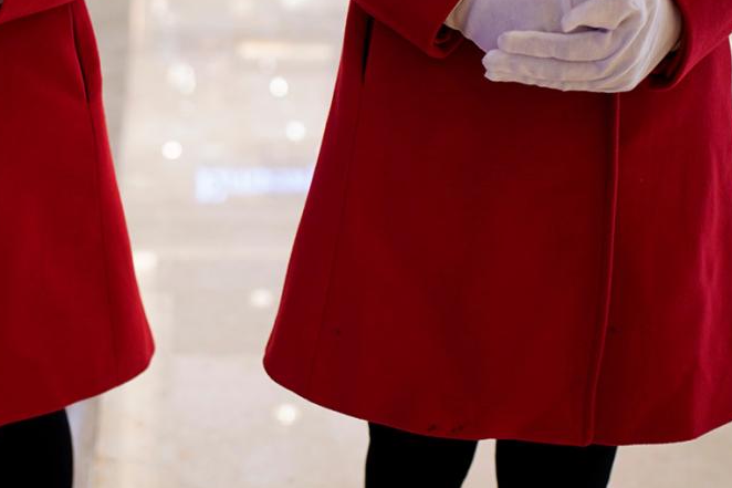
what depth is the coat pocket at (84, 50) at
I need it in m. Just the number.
1.66
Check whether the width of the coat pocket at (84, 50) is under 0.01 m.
No.
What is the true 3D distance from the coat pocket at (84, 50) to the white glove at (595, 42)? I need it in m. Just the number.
0.56
